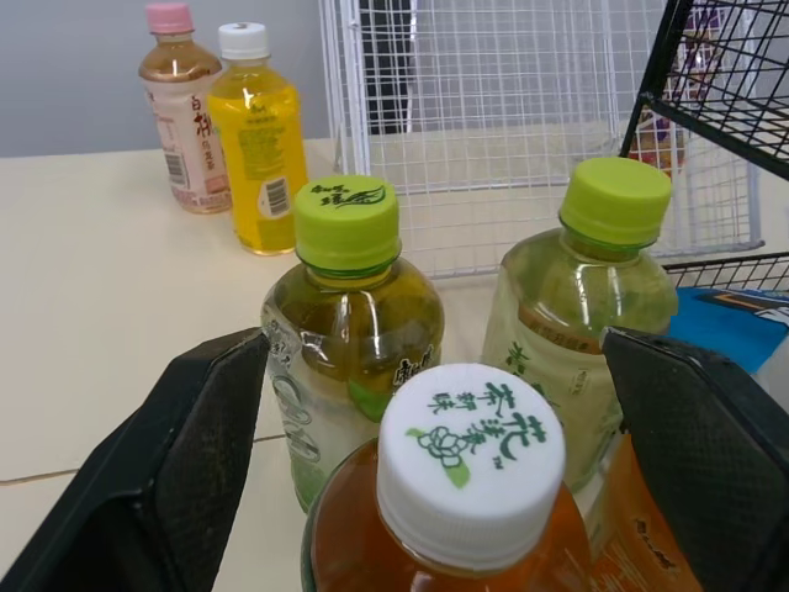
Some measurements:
**If a flash went off at the camera, which object would its light reach last, the lime-green screw cap @ (618,197) or the yellow bottle @ (253,104)?
a. the yellow bottle
b. the lime-green screw cap**
a

**Suppose the image is mirrored so that its left and right trade places. Is the lime-green screw cap @ (618,197) then on the right or left side?
a. right
b. left**
b

**Seen from the reverse side of a transparent slide of this photo, which side of the lime-green screw cap @ (618,197) is the white cap @ (470,440) on: right or left?
a. right
b. left**
a

**Is it correct to say that the yellow bottle @ (253,104) sits nearer to the camera than the lime-green screw cap @ (618,197)?
a. yes
b. no**
b

**If a detector's box for the yellow bottle @ (253,104) landed squarely on the white cap @ (470,440), is the box displaced to the right or left of where it belongs?
a. right
b. left**
a

